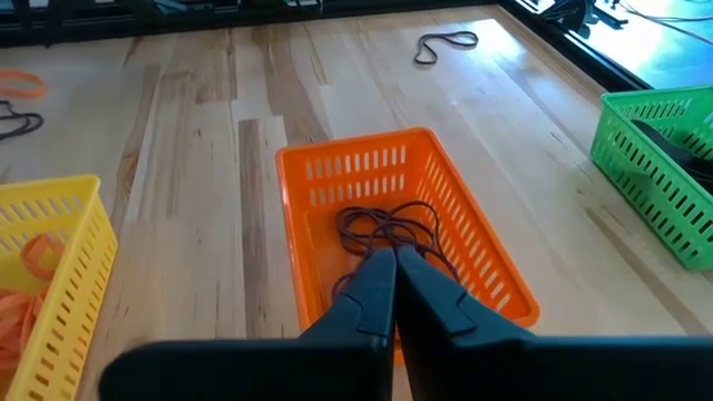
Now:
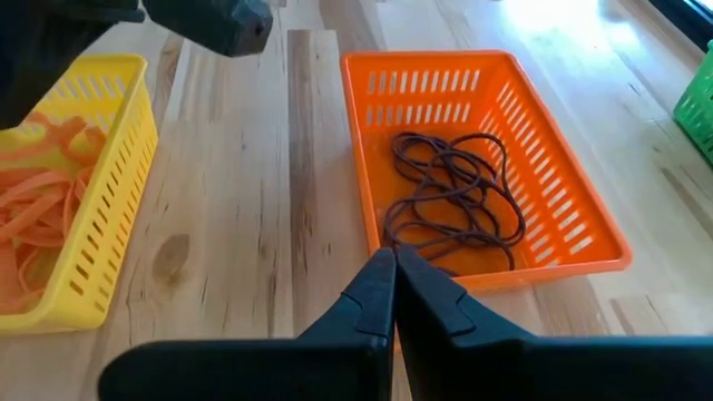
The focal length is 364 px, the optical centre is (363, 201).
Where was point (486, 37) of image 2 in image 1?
[420, 104]
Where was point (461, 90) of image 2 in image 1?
[393, 164]
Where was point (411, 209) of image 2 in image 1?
hidden
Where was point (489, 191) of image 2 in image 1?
[427, 255]
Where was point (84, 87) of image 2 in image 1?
[43, 208]
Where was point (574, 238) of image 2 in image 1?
[497, 296]
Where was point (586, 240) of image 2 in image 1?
[505, 297]
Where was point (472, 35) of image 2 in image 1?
[407, 104]
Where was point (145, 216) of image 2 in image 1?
[105, 322]
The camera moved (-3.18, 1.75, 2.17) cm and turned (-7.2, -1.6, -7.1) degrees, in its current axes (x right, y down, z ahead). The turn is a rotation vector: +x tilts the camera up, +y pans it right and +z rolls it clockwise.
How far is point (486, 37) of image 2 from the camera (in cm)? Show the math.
In image 1: (420, 104)
Lens distortion: small
Corrected for the turn = (420, 104) rotated by (7.2, 1.6, 7.1) degrees = (448, 61)
Shift in x = 448 - 486 = -38 px
Pixels from centre = 448 - 363 = 85 px
Depth = (focal length × move right - pixels from centre × move ahead) / shift = (364 × (-3.18) - 85 × 2.17) / (-38) = (-1157.52 - 184.45) / (-38) = -1341.97 / (-38) = 35.3 cm
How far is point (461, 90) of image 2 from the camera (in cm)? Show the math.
In image 1: (393, 164)
Lens distortion: small
Corrected for the turn = (393, 164) rotated by (7.2, 1.6, 7.1) degrees = (411, 122)
Shift in x = 411 - 461 = -50 px
Pixels from centre = 411 - 363 = 48 px
Depth = (focal length × move right - pixels from centre × move ahead) / shift = (364 × (-3.18) - 48 × 2.17) / (-50) = (-1157.52 - 104.16) / (-50) = -1261.68 / (-50) = 25.2 cm
